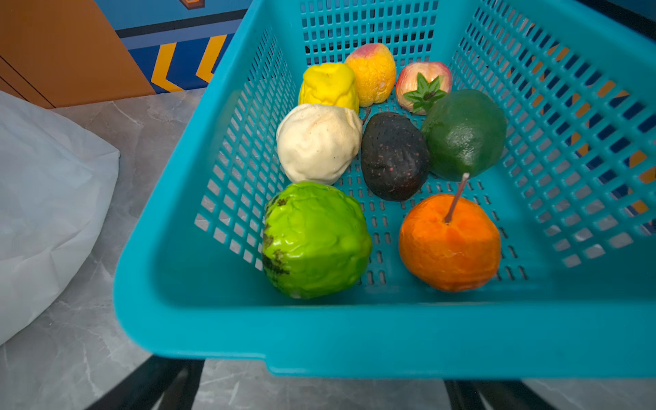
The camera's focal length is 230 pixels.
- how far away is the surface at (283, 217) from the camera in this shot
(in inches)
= 5.0
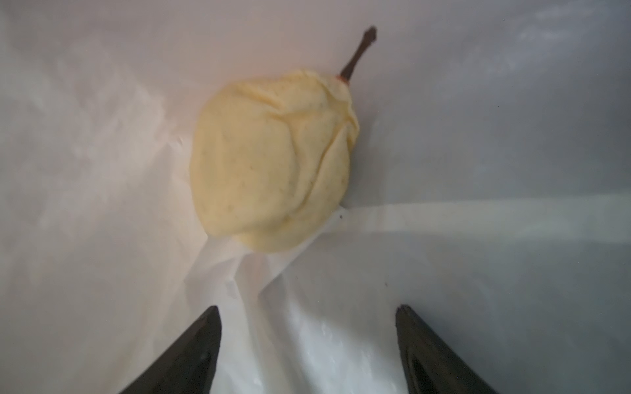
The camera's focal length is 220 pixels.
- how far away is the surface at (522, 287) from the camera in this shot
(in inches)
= 3.0
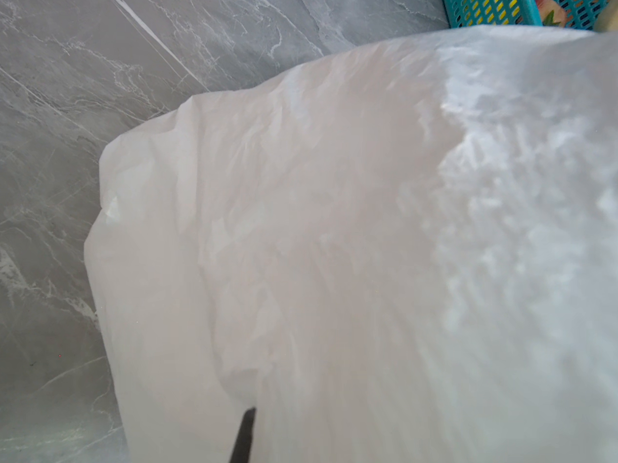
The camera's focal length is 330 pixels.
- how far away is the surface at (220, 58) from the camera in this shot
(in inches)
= 12.8
